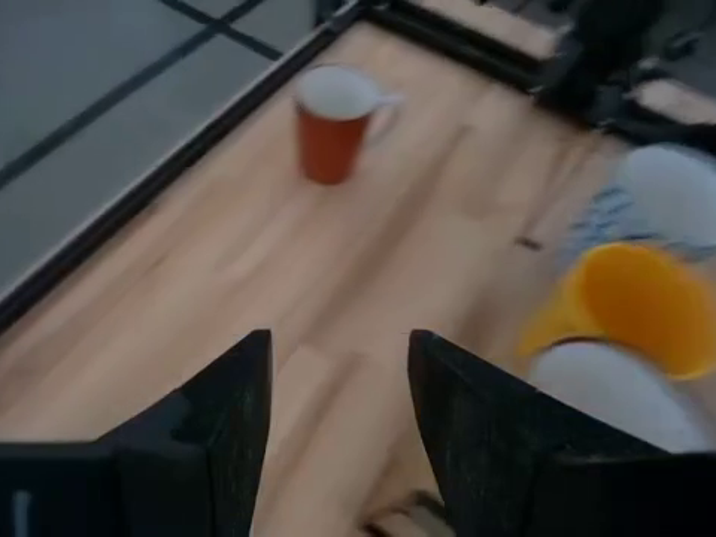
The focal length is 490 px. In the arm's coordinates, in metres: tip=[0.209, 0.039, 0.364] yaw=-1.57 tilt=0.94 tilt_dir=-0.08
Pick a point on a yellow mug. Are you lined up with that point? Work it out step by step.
Yellow mug: at (634, 300)
Spot straight below the gripper: (271, 533)
Gap right in the picture ≈ 0.222 m
Gap up in the picture ≈ 0.117 m
Picture right, in the arm's axes = (cos(yaw), sin(yaw)) = (cos(-1.57), sin(-1.57)) = (0.001, -1.000)
Picture up, in the arm's axes = (-sin(yaw), cos(yaw)) = (1.000, 0.001)
Move = gap right × picture right + gap up × picture up = 0.222 × (0.001, -1.000) + 0.117 × (1.000, 0.001) = (0.117, -0.222) m
New position = tip + move = (0.209, 0.039) + (0.117, -0.222) = (0.326, -0.183) m
Distance to move = √(0.117² + (-0.222)²) = 0.251 m
Lined up (within 0.02 m)? 0.251 ≥ 0.02, so no
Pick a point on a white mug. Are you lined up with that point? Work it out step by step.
White mug: at (674, 202)
Spot straight below the gripper: (271, 533)
Gap right in the picture ≈ 0.247 m
Gap up in the picture ≈ 0.172 m
Picture right, in the arm's axes = (cos(yaw), sin(yaw)) = (cos(-1.57), sin(-1.57)) = (0.001, -1.000)
Picture up, in the arm's axes = (-sin(yaw), cos(yaw)) = (1.000, 0.001)
Move = gap right × picture right + gap up × picture up = 0.247 × (0.001, -1.000) + 0.172 × (1.000, 0.001) = (0.172, -0.247) m
New position = tip + move = (0.209, 0.039) + (0.172, -0.247) = (0.381, -0.208) m
Distance to move = √(0.172² + (-0.247)²) = 0.301 m
Lined up (within 0.02 m)? 0.301 ≥ 0.02, so no
